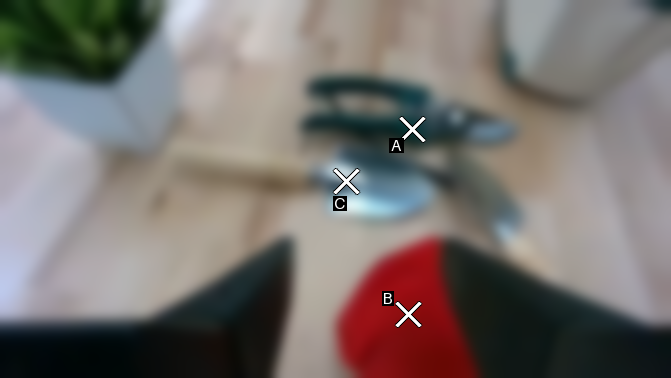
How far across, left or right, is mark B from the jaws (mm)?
right by 21 millimeters

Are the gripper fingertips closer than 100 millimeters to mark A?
nope

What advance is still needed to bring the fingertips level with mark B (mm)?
29 millimeters

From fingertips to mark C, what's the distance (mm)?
123 millimeters

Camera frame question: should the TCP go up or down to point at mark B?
down

